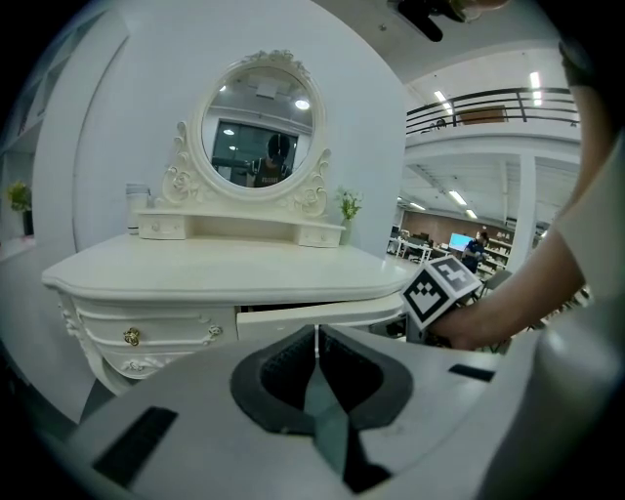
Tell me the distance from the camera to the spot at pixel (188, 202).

About 423 mm.

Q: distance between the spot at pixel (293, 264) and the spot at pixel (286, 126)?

About 587 mm.

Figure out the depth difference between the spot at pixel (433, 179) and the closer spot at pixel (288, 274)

About 2634 mm.

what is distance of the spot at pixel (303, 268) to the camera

About 333 mm.

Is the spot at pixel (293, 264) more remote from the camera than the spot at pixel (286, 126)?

No.

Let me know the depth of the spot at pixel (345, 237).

About 674 mm.

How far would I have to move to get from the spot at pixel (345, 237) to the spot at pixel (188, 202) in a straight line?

About 658 mm.

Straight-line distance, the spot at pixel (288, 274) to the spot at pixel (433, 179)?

About 4501 mm.

